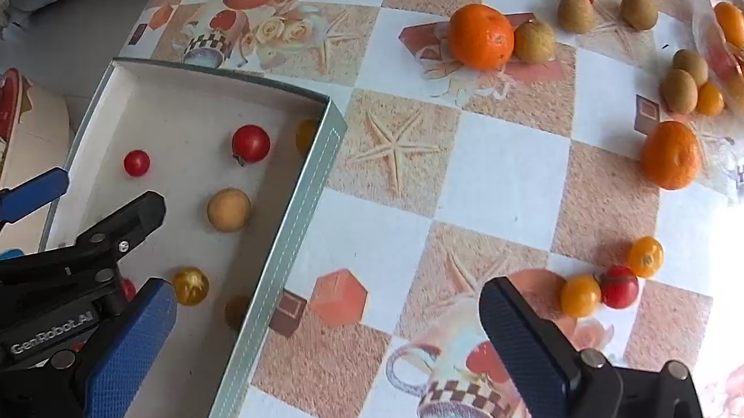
1. To approach the orange at (480, 36) from the side away from the small red tomato at (248, 142), do I come in from the left or right, in the camera view?
Right
2. Which has less clearance from the photo's bottom edge, the tan fruit at (535, 44) or the small red tomato at (248, 142)?
The small red tomato
3. If you cut the photo in half but wanted to keep the small red tomato at (248, 142), which half would you keep, right or left?
Left
4. Drag the tan fruit at (535, 44) horizontally toward the nearest side edge of the frame. Which of its sides is at the back, right or left?
Left
